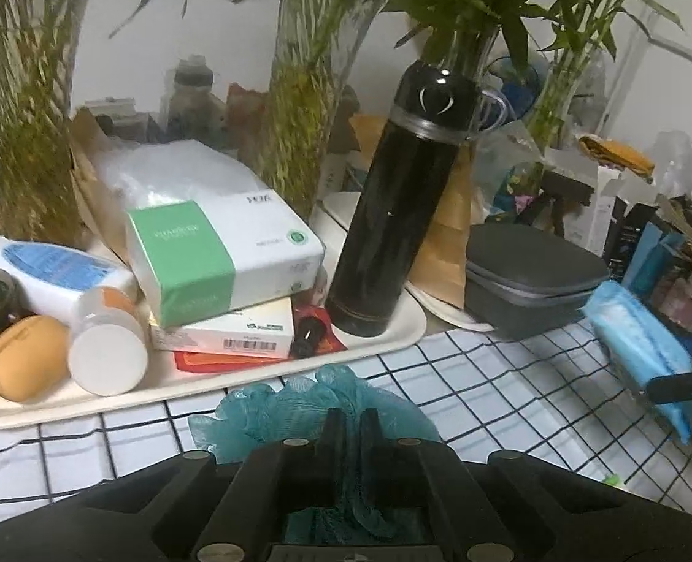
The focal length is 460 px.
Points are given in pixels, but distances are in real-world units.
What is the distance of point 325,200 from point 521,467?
0.552m

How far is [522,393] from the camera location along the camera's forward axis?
40.0 centimetres

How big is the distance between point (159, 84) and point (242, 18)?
21.0 cm

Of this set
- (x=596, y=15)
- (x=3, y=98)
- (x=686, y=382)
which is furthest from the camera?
(x=596, y=15)

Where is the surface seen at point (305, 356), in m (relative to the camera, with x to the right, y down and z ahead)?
(-0.032, 0.060, 0.355)

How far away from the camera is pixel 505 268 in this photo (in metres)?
0.440

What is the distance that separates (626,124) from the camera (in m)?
1.109

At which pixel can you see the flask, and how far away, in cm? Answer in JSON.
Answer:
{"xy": [394, 201], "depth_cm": 35.1}

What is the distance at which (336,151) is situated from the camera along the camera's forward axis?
2.456 ft

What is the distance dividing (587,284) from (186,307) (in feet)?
1.348

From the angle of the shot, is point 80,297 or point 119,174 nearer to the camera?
point 80,297

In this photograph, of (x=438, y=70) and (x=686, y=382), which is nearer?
(x=686, y=382)

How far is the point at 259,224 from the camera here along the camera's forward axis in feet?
1.125

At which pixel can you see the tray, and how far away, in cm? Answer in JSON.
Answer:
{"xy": [174, 391], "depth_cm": 28.6}

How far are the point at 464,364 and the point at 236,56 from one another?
750 mm

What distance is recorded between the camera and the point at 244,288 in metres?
0.323

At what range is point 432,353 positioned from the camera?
16.52 inches

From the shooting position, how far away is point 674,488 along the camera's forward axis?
330 millimetres

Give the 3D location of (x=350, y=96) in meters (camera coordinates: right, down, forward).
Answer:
(0.007, -0.346, 0.804)
